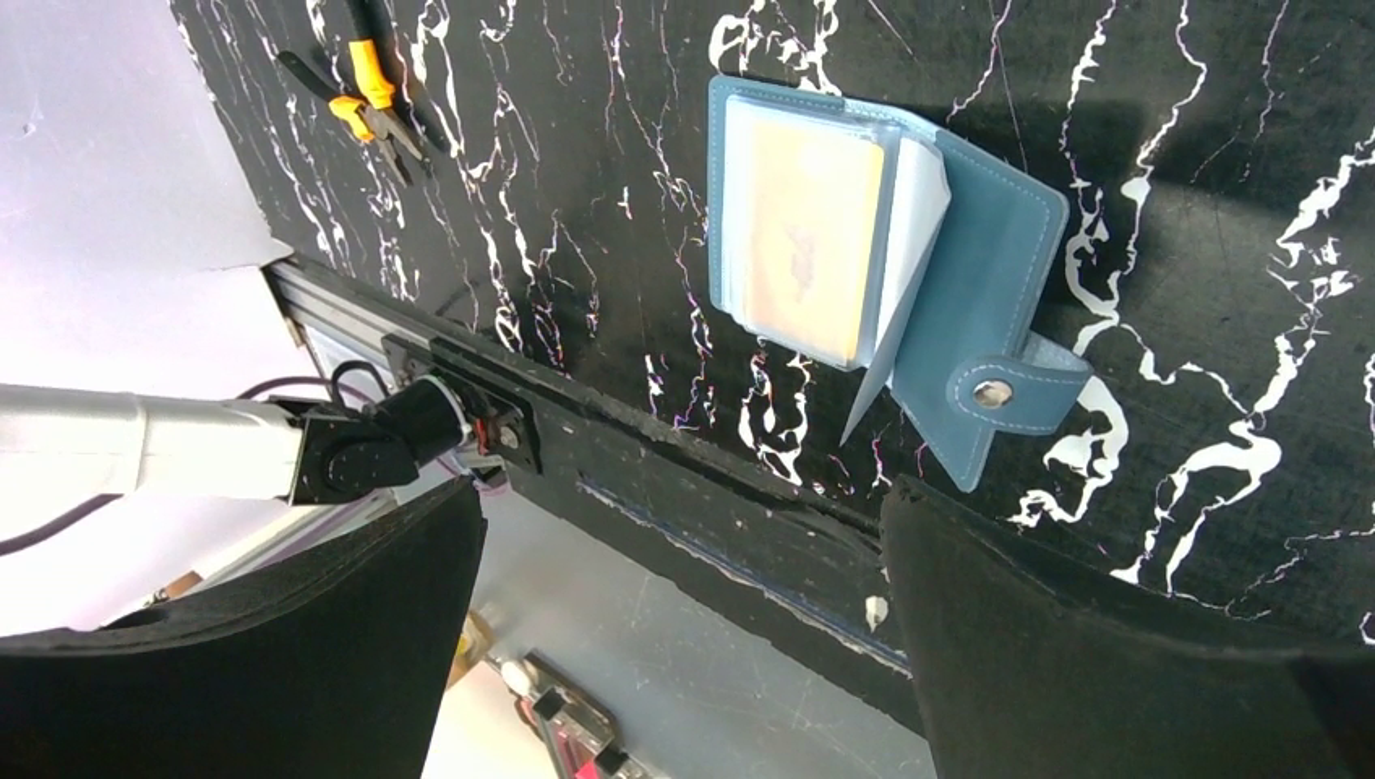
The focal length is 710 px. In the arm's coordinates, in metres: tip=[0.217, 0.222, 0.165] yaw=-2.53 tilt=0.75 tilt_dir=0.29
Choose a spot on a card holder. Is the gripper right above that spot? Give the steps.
Card holder: at (886, 234)
Going straight down, the gripper lands at: (942, 271)
Gap right in the image ≈ -0.026 m
Gap up in the image ≈ 0.001 m
Image right, in the arm's axes = (cos(yaw), sin(yaw)) = (cos(-2.53), sin(-2.53)) = (-0.819, -0.574)
Image up, in the arm's axes = (-sin(yaw), cos(yaw)) = (0.574, -0.819)
Move = gap right * image right + gap up * image up = -0.026 * (-0.819, -0.574) + 0.001 * (0.574, -0.819) = (0.022, 0.014) m
Target = tip + move = (0.217, 0.222) + (0.022, 0.014) = (0.239, 0.236) m
Distance to move = sqrt(0.022^2 + 0.014^2) = 0.026 m
Lined up (within 0.02 m)? 0.026 >= 0.02, so no
